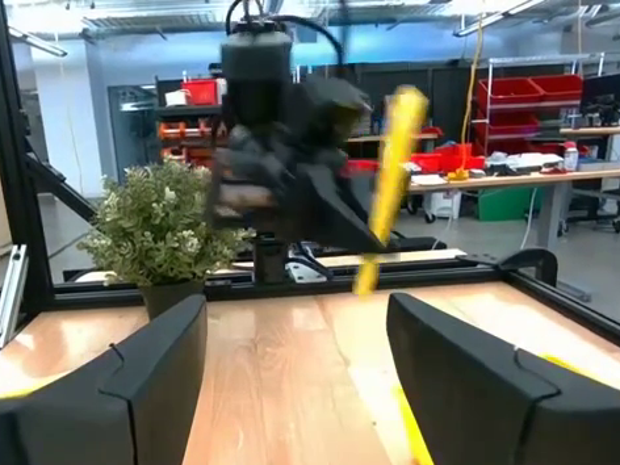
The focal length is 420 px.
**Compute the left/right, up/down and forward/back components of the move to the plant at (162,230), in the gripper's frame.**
Left: 11.7cm, down: 10.5cm, forward: 35.5cm

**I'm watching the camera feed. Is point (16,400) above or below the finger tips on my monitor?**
Below

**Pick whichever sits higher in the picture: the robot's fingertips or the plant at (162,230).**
The plant at (162,230)

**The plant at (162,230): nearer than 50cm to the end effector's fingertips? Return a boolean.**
True

